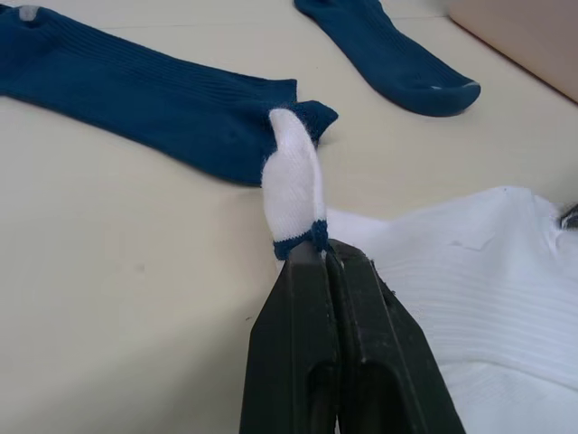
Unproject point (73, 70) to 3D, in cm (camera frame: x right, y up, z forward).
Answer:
(-11.3, 7.7, 18.8)

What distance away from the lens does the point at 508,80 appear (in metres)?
0.324

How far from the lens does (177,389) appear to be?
0.355 feet

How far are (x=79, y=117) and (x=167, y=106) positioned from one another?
4.1 cm

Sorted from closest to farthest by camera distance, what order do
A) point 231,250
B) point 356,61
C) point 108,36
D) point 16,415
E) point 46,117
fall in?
1. point 16,415
2. point 231,250
3. point 46,117
4. point 108,36
5. point 356,61

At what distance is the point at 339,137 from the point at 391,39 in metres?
0.153

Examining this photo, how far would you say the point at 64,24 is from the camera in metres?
0.206

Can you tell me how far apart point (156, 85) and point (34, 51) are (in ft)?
0.215

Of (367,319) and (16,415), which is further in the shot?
(16,415)

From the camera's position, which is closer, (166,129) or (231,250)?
(231,250)

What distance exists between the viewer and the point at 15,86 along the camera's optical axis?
172 mm

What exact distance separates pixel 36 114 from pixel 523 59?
0.398 metres

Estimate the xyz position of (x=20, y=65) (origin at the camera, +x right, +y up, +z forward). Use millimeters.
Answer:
(-136, 77, 181)

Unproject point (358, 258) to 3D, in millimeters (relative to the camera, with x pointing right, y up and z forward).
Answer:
(15, -9, 78)

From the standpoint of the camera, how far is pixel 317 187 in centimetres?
10.1

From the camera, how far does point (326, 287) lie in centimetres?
6.8

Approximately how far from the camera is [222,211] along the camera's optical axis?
0.155m

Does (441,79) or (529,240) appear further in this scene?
(441,79)

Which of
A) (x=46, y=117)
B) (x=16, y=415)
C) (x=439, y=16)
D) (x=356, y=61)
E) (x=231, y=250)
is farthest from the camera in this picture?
(x=439, y=16)

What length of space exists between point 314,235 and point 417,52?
0.267 meters

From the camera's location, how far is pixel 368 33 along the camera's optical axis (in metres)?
0.301

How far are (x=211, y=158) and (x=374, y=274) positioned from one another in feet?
0.379

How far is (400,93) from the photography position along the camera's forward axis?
0.804 ft
